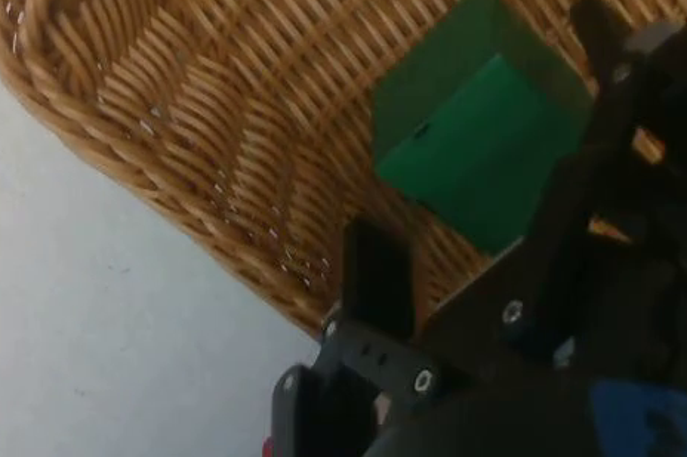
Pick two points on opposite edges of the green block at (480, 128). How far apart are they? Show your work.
Physical size ≈ 6.3 cm
Edges: (412, 198), (555, 52)
Size in pixels = √((555 − 412)² + (198 − 52)²) = 204 px
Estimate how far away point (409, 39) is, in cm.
28.7
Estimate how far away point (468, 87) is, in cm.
23.2
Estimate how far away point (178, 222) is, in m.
0.263
